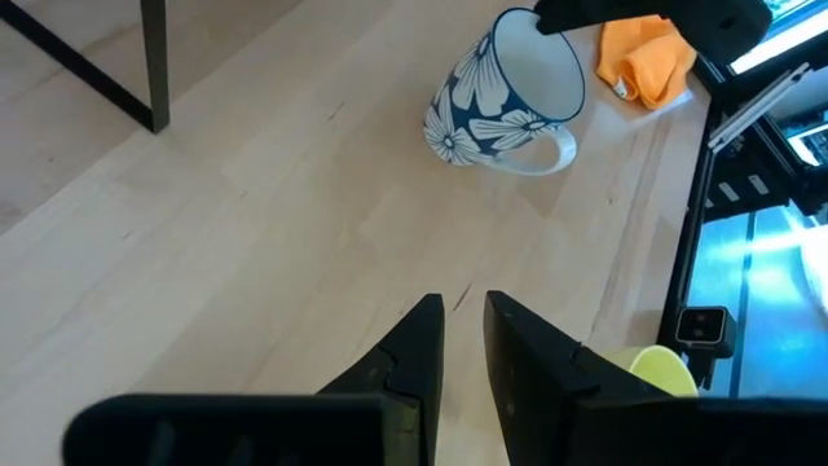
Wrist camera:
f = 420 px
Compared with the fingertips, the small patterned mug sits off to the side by 5 cm to the right.
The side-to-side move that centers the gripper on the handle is 6 cm to the right.
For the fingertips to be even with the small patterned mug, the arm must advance 18 cm.
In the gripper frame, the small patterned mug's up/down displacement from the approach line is 5 cm up.
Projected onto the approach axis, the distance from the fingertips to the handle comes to 24 cm.
